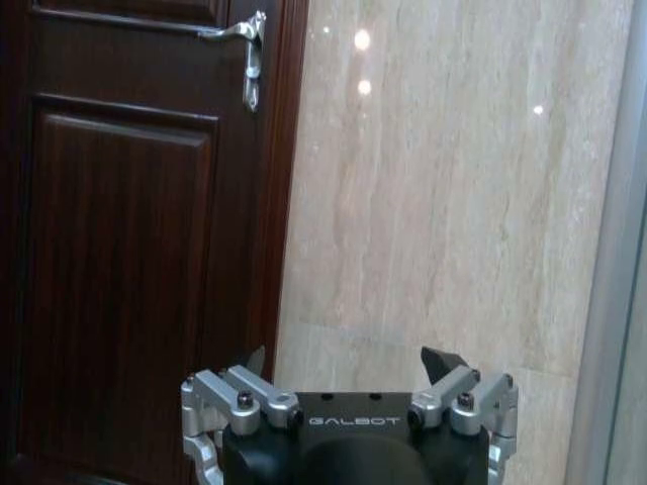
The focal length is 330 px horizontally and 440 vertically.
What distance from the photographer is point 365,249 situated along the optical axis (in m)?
0.556

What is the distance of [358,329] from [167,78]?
21.55 inches

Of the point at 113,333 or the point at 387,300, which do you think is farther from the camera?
the point at 113,333

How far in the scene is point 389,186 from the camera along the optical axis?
54.7 cm

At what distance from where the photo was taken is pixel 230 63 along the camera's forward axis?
0.661m

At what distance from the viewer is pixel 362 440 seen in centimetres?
12.3

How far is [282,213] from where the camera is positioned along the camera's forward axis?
545 millimetres

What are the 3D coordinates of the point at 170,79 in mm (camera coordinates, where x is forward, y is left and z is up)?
(674, 330, 262)

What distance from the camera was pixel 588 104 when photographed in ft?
1.664

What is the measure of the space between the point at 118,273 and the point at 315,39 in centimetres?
55.6

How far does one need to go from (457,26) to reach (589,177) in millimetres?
274

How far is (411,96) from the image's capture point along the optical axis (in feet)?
1.760

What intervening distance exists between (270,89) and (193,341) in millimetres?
430

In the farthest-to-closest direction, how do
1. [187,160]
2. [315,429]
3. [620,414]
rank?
[187,160] → [620,414] → [315,429]

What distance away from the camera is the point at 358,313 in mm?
563

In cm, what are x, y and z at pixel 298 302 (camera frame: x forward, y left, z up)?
(57.3, 5.3, -7.2)

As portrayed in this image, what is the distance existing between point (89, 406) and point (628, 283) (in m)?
1.050

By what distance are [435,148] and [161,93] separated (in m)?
0.556

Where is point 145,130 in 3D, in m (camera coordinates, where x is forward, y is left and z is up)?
(0.685, 0.389, 0.185)

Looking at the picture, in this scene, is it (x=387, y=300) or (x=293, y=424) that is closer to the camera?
(x=293, y=424)

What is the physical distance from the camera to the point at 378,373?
563 millimetres

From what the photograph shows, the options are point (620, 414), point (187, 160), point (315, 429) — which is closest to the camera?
point (315, 429)

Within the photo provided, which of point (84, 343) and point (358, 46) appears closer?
point (358, 46)
